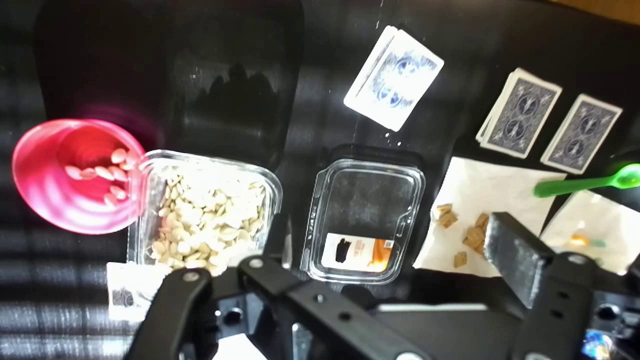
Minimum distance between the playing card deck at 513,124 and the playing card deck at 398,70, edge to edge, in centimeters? 8.0
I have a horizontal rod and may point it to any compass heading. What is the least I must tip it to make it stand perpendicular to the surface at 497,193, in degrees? 88
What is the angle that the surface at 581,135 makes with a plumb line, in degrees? 90
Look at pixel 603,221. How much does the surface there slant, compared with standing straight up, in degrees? 90
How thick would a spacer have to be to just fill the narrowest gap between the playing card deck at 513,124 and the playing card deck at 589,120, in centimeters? 2.3
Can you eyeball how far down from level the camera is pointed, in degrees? 68
